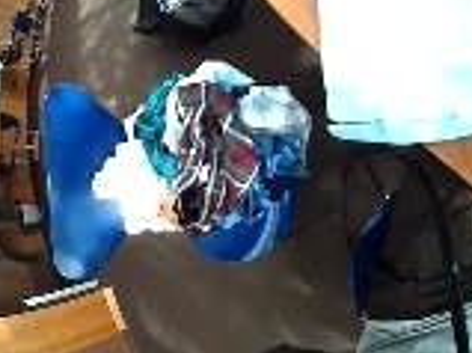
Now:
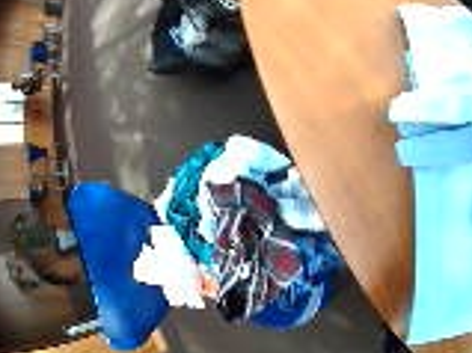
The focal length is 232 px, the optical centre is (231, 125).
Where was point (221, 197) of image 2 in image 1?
[186, 95]
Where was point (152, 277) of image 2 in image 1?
[111, 190]
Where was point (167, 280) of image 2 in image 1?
[125, 196]
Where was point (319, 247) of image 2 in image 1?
[276, 149]
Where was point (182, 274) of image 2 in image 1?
[142, 194]
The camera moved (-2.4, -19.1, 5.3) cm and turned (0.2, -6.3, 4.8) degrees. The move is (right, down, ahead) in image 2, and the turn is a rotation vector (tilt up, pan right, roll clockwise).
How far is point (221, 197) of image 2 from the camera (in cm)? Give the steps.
Same point in image 1: (186, 95)
Lens distortion: small
Without the rotation = (186, 95) rotated by (-0.2, 6.3, -4.8) degrees = (210, 99)
Disparity in y = 99 - 197 = -98 px
Pixels from centre = 99 - 125 = -26 px
Depth = (focal length * move down - pixels from centre * move ahead) / disparity = (232 * (-19.1) - (-26) * 5.3) / (-98) = (-4431.2 - (-137.8)) / (-98) = -4293.4 / (-98) = 43.8 cm
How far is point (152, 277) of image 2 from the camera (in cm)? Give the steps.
Same point in image 1: (111, 190)
Lens distortion: too large to triangulate
Estimated depth ≈ 47.8 cm
